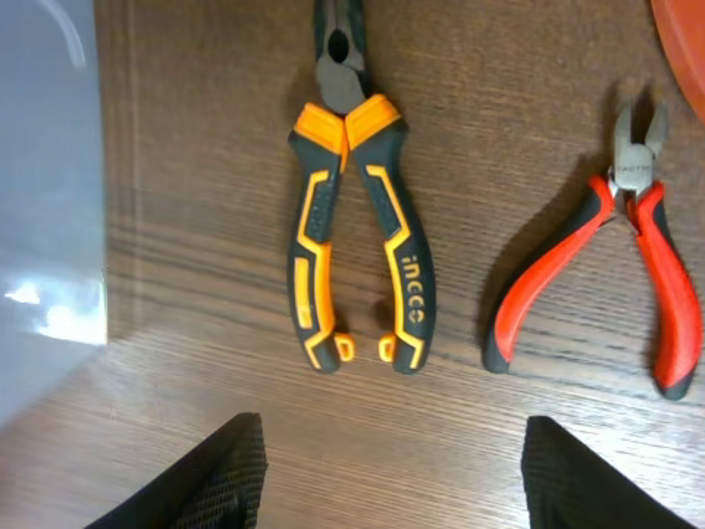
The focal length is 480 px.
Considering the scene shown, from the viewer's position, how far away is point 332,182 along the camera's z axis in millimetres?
172

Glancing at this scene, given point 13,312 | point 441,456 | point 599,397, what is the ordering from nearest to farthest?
point 599,397 → point 441,456 → point 13,312

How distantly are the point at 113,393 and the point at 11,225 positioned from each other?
9.2 cm

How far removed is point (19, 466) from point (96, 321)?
110mm

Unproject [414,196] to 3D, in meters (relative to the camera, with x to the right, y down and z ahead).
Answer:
(0.025, -0.027, 0.185)

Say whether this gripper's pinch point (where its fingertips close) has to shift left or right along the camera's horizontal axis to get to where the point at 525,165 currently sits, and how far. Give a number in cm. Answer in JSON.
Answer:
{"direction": "right", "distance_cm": 5.7}

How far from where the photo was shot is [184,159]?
0.669 feet

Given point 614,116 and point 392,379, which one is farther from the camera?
point 392,379

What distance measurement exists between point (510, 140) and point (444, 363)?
0.309 ft

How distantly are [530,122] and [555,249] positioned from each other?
47 mm

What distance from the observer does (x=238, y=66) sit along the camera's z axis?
0.617ft

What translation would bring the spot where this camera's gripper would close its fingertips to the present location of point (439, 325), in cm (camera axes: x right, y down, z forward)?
(3.0, -0.9, 10.1)

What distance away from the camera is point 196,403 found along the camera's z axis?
0.235 metres

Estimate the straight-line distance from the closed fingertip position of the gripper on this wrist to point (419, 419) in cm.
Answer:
12.2

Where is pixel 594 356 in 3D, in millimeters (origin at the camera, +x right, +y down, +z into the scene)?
(97, 37, 184)

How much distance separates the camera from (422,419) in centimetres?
20.9

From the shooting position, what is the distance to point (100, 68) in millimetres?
202

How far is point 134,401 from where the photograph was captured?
24.4 cm

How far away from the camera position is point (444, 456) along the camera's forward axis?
0.694ft

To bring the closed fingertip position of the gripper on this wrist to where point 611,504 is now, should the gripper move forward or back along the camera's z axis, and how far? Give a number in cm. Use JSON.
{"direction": "back", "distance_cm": 3.7}

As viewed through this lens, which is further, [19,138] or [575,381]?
[19,138]

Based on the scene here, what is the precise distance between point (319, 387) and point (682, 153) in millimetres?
171

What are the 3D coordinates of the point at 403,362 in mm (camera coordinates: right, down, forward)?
(20, 38, 185)

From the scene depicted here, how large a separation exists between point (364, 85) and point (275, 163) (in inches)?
2.01

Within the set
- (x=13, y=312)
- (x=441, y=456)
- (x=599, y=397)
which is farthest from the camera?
(x=13, y=312)

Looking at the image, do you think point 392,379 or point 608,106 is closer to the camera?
point 608,106

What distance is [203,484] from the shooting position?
69mm
